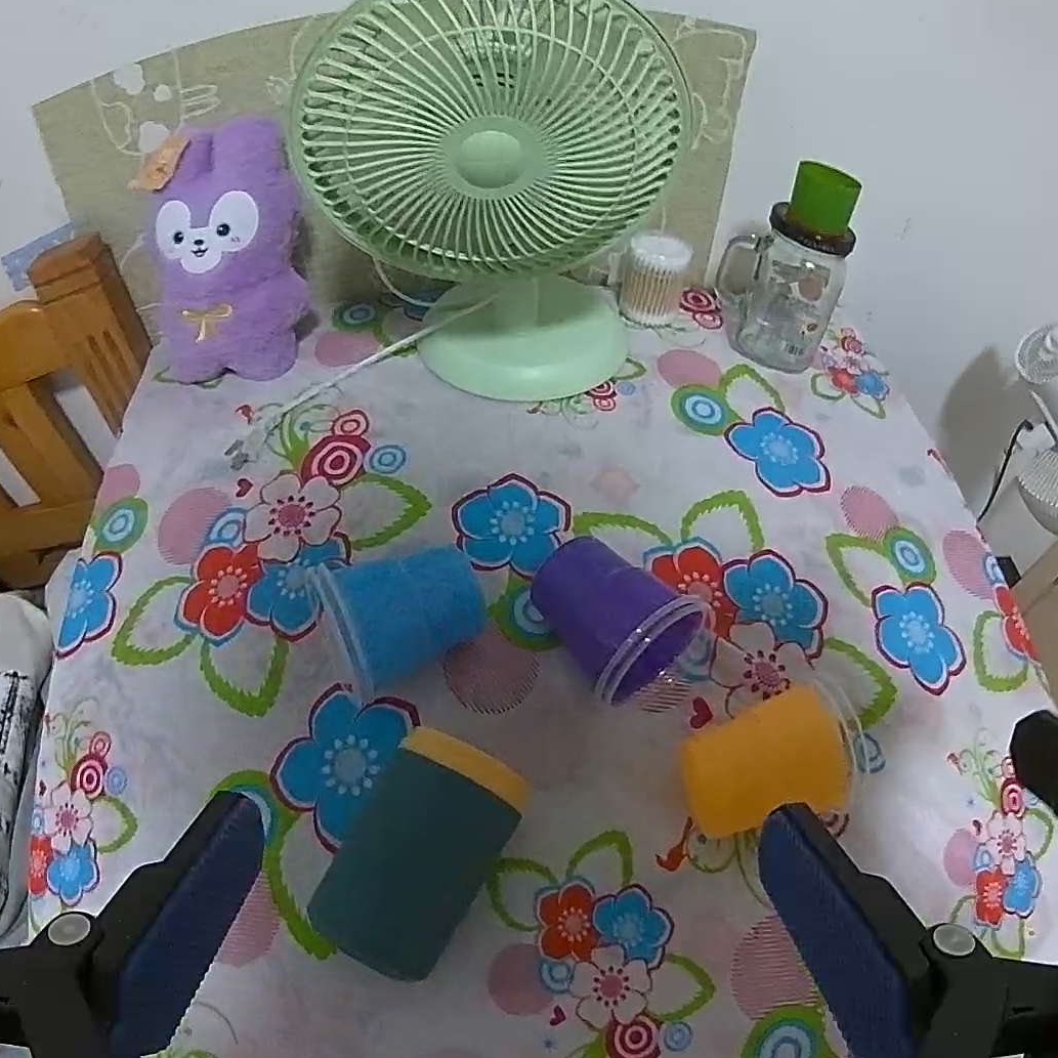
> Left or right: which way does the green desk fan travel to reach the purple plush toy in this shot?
left
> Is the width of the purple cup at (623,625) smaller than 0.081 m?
Yes
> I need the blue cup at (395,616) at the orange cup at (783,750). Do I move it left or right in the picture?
right
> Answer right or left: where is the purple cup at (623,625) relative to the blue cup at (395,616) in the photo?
right
